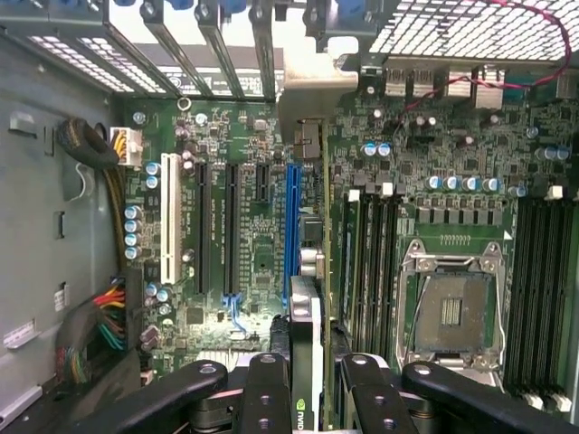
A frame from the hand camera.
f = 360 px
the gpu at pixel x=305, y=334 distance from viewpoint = 0.129 metres
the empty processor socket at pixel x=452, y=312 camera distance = 0.254 metres
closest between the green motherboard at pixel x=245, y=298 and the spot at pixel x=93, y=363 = the spot at pixel x=93, y=363
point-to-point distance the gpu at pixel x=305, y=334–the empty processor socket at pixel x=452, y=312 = 0.169 metres
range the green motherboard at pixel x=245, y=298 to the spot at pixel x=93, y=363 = 0.098 metres
